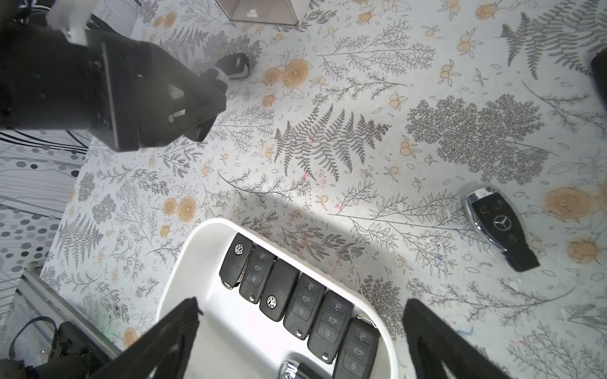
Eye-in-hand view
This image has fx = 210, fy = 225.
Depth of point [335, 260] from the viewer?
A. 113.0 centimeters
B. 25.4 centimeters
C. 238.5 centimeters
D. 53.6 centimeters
B
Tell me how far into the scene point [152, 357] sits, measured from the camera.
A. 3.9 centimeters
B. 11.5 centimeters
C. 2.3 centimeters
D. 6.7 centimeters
D
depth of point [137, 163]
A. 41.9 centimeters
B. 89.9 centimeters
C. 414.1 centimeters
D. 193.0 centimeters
A
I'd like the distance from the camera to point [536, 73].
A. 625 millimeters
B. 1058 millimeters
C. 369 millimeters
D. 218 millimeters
D
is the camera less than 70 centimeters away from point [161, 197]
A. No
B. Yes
B
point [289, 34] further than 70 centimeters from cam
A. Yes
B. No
B
